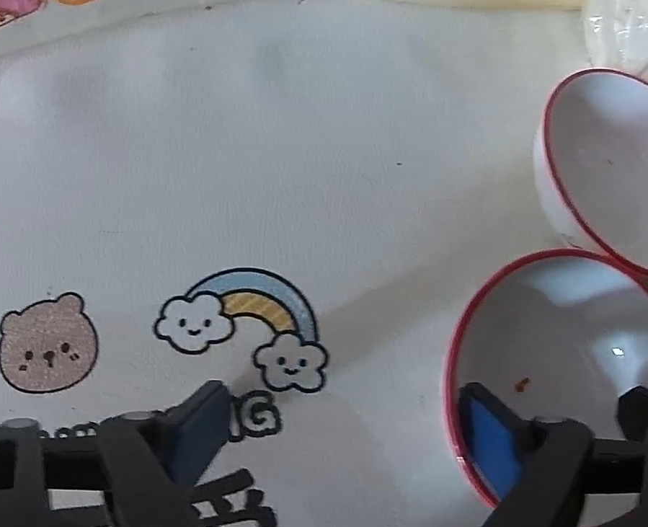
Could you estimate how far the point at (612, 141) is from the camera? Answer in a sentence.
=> The distance between the lens and the point at (612, 141) is 0.207 metres.
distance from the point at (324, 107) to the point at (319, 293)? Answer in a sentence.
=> The estimated distance from the point at (319, 293) to the point at (324, 107) is 0.074 metres.
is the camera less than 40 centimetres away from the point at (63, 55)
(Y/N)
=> Y
